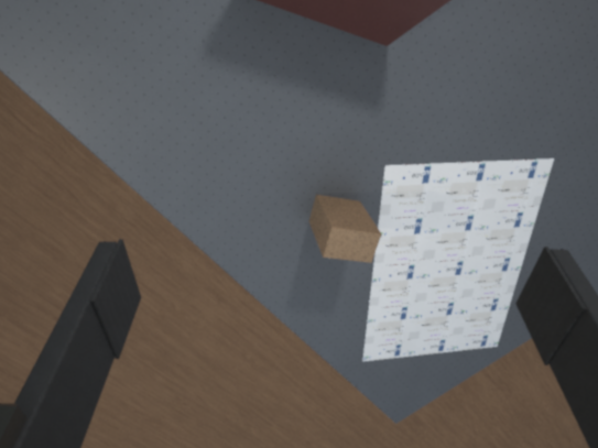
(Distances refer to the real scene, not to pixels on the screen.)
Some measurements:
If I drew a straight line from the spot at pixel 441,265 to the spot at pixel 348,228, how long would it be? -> 20.1 cm
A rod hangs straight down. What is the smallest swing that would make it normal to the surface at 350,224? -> 90 deg
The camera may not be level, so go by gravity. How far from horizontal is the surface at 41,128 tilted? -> 0 deg
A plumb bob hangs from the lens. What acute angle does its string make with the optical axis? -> 29 deg
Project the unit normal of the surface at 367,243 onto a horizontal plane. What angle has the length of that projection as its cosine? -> 90 deg
